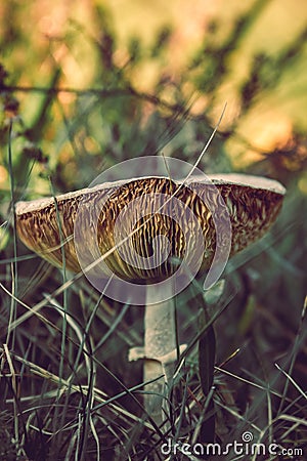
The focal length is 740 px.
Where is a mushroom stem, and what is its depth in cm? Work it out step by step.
Position in the image: (158, 348)
Endpoints: (155, 420), (169, 284)
Apparent span = √((169 − 155)² + (420 − 284)²) = 137 px
Real span ≈ 6.6 cm
Distance from the camera = focal length × real span / apparent span = 740 × 6.6 / 137 = 35.6 cm
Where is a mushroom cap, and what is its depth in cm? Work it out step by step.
Position in the image: (150, 223)
Endpoints: (19, 234), (279, 207)
Apparent span = √((279 − 19)² + (234 − 207)²) = 261 px
Real span ≈ 10.8 cm
Distance from the camera = focal length × real span / apparent span = 740 × 10.8 / 261 = 30.6 cm
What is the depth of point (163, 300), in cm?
35.0
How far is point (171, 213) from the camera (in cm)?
29.9
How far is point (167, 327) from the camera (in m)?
0.357
